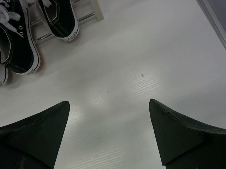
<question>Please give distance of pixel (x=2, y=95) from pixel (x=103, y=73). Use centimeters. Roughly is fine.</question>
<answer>approximately 29 centimeters</answer>
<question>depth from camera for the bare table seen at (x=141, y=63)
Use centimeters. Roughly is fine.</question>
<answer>approximately 34 centimeters</answer>
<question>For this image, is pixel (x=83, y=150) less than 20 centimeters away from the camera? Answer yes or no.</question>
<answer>no</answer>
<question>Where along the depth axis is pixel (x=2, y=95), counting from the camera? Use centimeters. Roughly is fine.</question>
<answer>approximately 38 centimeters</answer>
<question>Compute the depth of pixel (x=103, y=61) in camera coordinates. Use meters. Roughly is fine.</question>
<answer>approximately 0.35 meters</answer>
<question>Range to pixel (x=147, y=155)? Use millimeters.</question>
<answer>approximately 305 millimeters</answer>
